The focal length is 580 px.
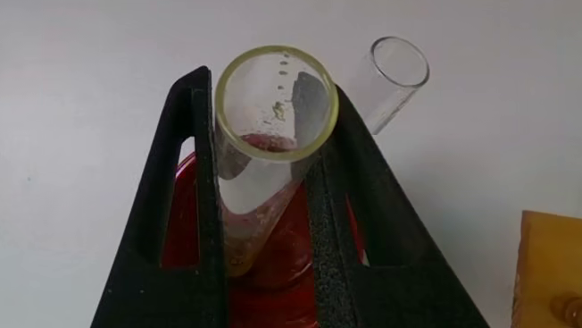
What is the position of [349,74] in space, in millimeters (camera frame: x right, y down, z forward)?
(32, -50, 325)

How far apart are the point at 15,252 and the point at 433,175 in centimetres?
23.6

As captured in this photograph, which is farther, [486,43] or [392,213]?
[486,43]

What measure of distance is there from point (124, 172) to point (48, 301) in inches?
3.26

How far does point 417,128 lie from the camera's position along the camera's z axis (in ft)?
1.06

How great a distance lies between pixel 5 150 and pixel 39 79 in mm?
46

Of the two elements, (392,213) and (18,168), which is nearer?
(392,213)

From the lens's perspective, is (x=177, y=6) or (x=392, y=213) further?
(x=177, y=6)

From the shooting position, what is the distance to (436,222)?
1.056 feet

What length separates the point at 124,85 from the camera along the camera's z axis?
324 mm

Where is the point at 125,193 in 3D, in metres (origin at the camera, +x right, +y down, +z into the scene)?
(-0.094, 0.017, 0.318)

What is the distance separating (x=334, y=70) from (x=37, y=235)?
0.19m

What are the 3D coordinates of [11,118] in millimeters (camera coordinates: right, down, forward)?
(-165, -26, 320)

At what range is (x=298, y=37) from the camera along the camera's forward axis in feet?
1.07

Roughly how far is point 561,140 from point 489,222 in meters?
0.06

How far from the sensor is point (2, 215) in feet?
1.04

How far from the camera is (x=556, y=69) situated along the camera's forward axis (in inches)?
12.87

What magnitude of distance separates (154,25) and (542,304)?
25.0cm

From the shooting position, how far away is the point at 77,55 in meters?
0.33

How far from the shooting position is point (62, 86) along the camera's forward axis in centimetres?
32.3

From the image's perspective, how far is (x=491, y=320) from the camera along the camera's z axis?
1.045 ft
